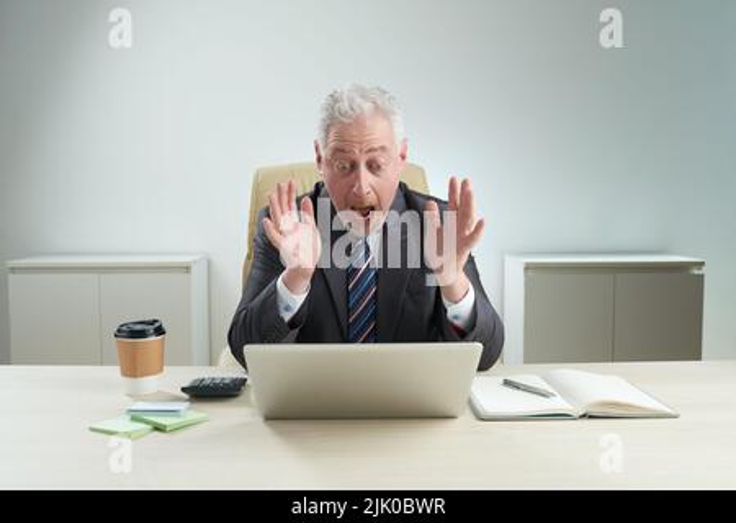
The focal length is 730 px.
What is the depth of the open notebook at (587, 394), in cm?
134.8
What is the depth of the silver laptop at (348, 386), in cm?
122.2
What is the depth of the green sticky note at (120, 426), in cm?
122.9
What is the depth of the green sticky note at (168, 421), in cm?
126.7
